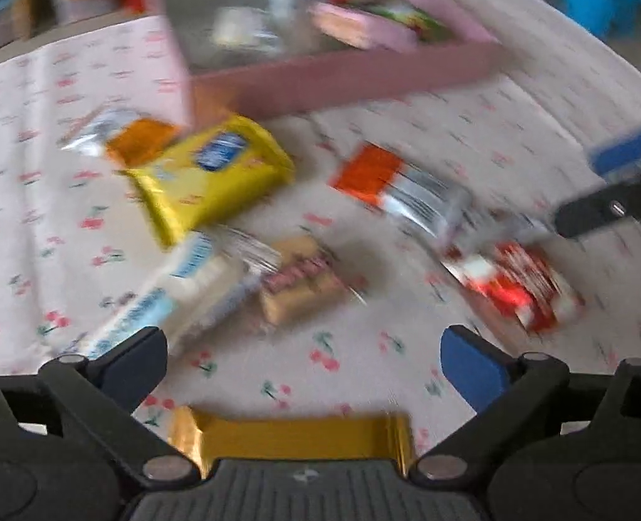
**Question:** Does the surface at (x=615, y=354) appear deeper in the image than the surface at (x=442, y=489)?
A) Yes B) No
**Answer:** A

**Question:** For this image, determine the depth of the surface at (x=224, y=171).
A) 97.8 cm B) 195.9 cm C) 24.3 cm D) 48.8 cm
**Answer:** C

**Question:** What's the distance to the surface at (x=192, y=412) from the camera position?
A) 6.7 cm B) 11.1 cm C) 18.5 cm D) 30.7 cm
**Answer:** C

